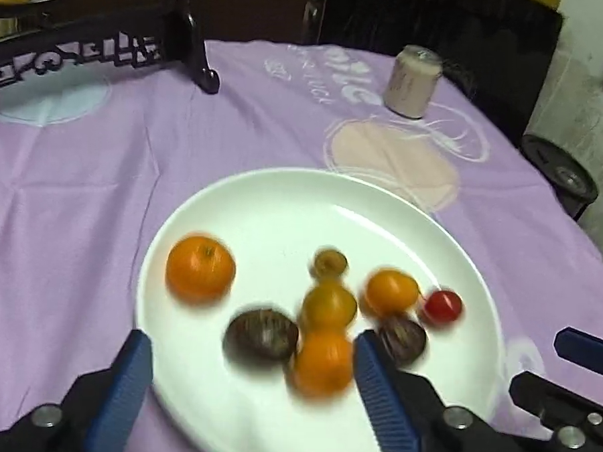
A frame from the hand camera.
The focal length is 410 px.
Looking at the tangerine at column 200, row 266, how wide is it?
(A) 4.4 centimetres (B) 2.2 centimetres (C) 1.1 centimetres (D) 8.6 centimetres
(A) 4.4 centimetres

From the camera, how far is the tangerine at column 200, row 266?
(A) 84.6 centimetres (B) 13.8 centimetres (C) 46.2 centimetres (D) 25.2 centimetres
(D) 25.2 centimetres

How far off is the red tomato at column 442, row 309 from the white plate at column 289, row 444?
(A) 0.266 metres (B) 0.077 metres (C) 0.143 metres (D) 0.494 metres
(C) 0.143 metres

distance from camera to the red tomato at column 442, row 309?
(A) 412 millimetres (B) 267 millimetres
(B) 267 millimetres

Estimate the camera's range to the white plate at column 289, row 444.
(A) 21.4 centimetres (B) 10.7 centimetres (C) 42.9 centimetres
(A) 21.4 centimetres

